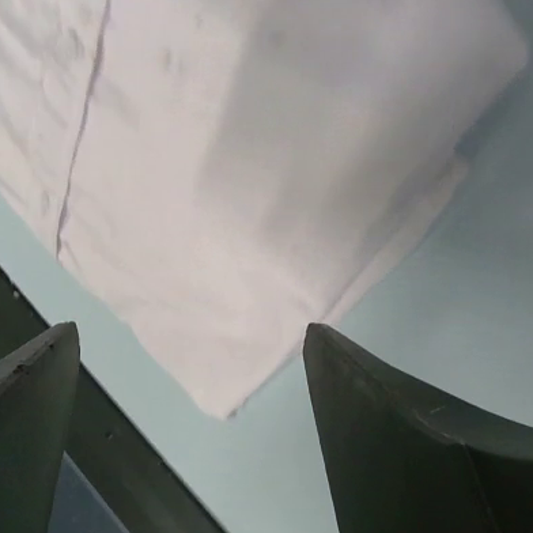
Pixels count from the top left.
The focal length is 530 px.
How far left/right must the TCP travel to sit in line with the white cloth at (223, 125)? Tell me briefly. 1.1 cm right, more or less.
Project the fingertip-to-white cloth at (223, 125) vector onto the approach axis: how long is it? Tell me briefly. Close to 7.1 cm.
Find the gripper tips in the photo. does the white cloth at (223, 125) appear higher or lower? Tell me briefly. The white cloth at (223, 125) is higher in the photo.
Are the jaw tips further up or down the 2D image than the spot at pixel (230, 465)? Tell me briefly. The jaw tips are further up in the 2D image.
